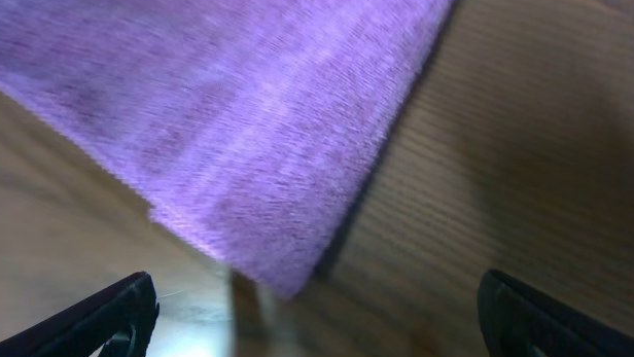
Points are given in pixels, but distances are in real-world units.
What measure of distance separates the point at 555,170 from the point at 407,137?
0.059 m

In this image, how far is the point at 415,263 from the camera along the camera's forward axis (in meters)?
0.126

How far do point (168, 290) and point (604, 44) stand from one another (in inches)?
8.28

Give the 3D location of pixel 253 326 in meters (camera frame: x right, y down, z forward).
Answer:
(-0.024, 0.055, 0.124)

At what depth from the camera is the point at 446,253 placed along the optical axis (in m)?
0.126

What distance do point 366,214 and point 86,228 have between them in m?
0.117

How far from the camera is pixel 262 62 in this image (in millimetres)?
146

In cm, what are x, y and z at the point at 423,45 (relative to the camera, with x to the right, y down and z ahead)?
(4.7, -5.8, 14.7)

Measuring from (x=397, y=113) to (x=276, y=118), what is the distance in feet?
0.169

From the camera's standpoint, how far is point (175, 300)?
129 mm

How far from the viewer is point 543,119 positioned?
138mm

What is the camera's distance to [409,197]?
0.133 metres

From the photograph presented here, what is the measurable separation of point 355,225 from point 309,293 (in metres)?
0.031

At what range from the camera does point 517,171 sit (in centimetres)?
13.3

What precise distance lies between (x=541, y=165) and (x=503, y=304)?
3.06 inches

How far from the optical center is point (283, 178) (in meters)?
0.130

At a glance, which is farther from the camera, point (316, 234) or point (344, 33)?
point (344, 33)

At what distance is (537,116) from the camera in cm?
13.9

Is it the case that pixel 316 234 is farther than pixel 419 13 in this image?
No

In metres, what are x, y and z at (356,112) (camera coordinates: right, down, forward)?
(0.016, -0.027, 0.138)
